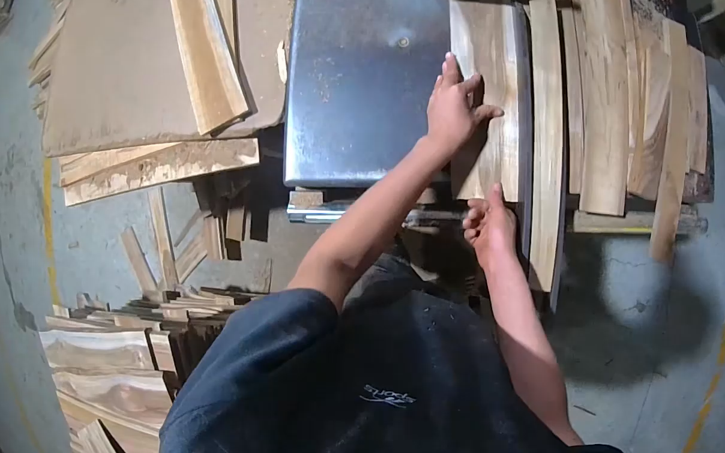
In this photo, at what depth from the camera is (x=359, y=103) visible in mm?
608

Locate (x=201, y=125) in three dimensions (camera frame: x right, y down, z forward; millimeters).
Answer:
(-305, -189, 630)

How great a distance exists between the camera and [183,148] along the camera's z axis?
694mm

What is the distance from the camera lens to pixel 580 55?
52.2 cm

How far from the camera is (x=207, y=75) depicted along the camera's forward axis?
62.4 cm

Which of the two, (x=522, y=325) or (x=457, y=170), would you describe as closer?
(x=522, y=325)

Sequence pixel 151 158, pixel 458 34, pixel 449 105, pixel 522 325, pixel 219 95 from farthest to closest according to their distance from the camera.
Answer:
pixel 151 158, pixel 219 95, pixel 458 34, pixel 449 105, pixel 522 325

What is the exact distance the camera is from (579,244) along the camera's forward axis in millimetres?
1350

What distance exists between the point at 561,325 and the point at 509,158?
3.685ft

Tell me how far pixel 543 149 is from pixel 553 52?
166 millimetres

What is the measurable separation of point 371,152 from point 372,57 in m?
0.17

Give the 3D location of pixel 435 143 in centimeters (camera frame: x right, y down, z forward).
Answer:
(10.1, -11.5, 49.7)

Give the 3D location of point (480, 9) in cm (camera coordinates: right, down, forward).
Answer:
(20.3, -38.7, 54.8)

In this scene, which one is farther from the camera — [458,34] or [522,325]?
[458,34]

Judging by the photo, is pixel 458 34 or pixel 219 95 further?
pixel 219 95

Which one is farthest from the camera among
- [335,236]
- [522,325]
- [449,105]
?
[449,105]

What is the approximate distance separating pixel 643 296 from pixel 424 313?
1.51 metres

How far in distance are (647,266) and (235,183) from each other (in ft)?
5.75

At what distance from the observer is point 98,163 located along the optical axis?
0.71 meters

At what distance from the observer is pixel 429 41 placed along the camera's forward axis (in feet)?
1.90

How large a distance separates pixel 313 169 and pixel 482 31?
0.39 metres

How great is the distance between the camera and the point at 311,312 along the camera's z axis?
0.32m

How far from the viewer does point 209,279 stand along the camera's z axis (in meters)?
1.48
